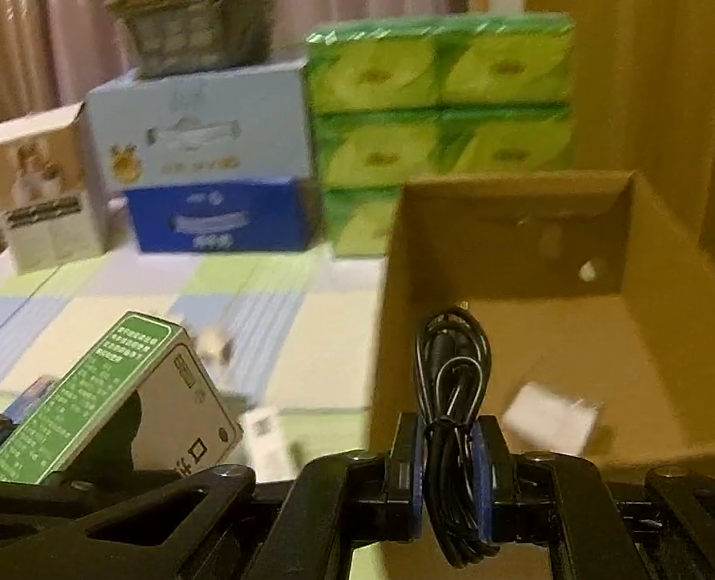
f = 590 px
* **the surface at [696, 207] distance from lens:** 811 mm
* **the surface at [198, 194] distance from lens:** 674 mm
* **the surface at [150, 299] distance from lens:** 637 mm
* **the surface at [585, 137] distance from lens:** 774 mm
* **the surface at [520, 19] distance from lens:** 521 mm
* **the surface at [330, 144] distance from lens:** 605 mm
* **the surface at [150, 103] range from camera:** 622 mm
* **Euclidean distance the surface at [330, 144] to the surface at [150, 299]:** 258 mm
